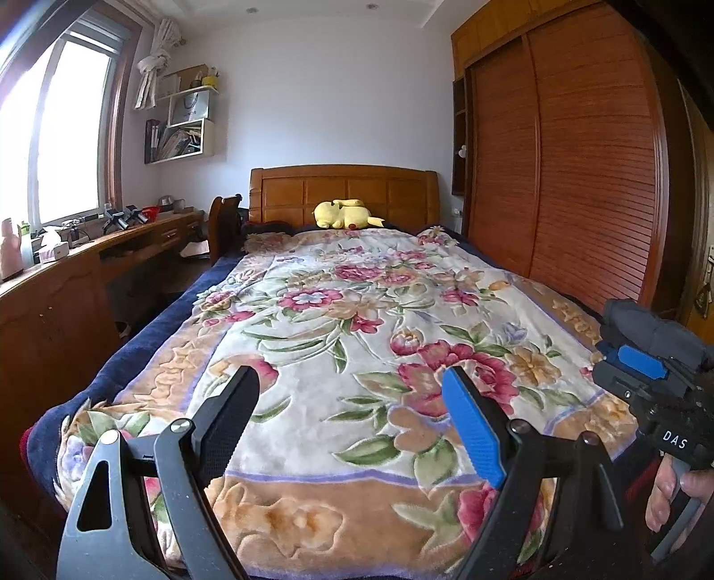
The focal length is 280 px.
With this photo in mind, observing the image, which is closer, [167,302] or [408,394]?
[408,394]

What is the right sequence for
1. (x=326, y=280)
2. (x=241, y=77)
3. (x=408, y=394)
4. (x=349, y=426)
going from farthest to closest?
(x=241, y=77) → (x=326, y=280) → (x=408, y=394) → (x=349, y=426)

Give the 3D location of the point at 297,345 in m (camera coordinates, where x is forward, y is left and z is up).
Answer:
(0.644, 0.124, -0.109)

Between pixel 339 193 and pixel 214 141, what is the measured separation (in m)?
1.095

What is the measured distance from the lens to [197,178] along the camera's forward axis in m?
1.808

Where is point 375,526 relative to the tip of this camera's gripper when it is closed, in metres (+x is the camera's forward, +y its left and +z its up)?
(0.118, -0.031, -0.238)

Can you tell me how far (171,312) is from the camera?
75.7 cm

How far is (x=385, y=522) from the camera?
254 mm

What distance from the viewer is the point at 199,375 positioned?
51.2 centimetres

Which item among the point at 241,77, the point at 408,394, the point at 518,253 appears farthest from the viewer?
the point at 241,77

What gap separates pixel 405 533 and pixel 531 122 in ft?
5.174

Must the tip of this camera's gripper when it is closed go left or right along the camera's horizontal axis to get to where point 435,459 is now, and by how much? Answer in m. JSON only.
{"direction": "right", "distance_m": 0.127}

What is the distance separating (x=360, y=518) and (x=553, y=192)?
132.1cm

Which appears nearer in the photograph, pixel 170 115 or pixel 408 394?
pixel 408 394

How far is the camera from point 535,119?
888 millimetres

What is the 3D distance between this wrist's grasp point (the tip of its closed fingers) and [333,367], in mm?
452

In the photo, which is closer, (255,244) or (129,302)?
(129,302)

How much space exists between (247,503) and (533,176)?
1529 mm

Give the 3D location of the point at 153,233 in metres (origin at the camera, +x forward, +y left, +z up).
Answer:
(1.287, 1.156, 0.391)

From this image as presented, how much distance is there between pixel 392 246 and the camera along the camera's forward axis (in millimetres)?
1560

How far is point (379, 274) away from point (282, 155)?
4.479 feet

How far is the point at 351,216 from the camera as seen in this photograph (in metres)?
1.768

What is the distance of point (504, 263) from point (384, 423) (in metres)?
1.302

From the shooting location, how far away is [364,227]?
1.786 meters

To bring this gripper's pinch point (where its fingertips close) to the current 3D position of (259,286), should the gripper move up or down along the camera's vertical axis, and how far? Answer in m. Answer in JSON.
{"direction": "up", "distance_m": 0.086}

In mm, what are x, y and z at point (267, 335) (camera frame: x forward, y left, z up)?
(679, 212, -91)

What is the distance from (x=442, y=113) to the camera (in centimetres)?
177.7
